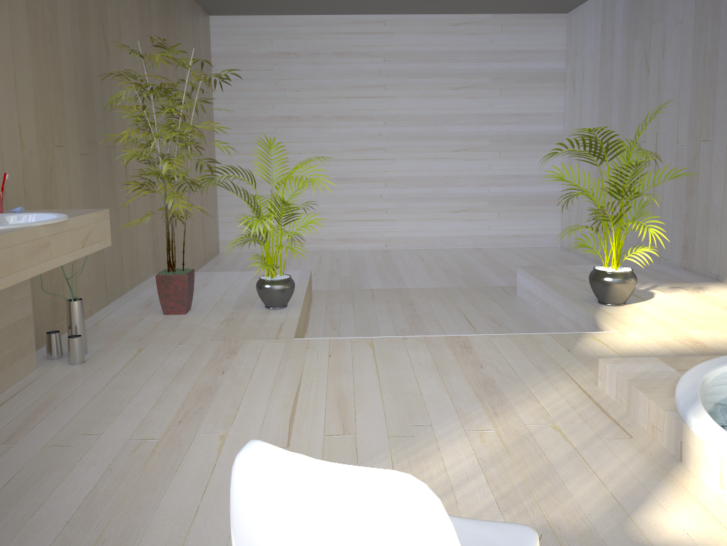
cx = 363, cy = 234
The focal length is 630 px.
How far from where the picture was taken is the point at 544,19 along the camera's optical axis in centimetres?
807

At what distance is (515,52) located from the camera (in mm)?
8115

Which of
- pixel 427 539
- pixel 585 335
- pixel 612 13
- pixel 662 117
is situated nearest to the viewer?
pixel 427 539

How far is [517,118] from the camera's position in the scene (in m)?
8.22

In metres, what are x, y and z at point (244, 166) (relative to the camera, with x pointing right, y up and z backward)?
(-1.55, 0.90, -8.18)

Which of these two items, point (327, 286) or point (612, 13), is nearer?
point (327, 286)

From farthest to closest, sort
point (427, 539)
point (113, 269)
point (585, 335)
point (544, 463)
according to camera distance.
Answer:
point (113, 269), point (585, 335), point (544, 463), point (427, 539)

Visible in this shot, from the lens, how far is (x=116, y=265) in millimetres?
4528

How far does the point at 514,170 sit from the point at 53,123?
19.8 ft

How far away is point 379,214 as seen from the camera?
8329mm

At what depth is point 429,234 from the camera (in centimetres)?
838

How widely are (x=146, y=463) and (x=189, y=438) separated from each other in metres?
0.21

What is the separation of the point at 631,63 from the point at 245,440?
566 cm

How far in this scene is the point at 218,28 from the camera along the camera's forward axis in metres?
7.95

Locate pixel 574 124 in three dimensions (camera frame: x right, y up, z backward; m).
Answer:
(2.65, 1.40, -7.90)

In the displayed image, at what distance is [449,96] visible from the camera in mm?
8152

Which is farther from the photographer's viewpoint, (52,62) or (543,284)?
(543,284)

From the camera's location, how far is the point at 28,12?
3.32 m

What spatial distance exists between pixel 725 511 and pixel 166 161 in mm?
3224

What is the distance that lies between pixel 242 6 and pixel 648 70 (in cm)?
456

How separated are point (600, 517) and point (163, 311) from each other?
9.92ft

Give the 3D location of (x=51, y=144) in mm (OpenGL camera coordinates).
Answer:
(-1764, 511, -3553)

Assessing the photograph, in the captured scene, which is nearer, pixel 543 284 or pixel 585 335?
pixel 585 335
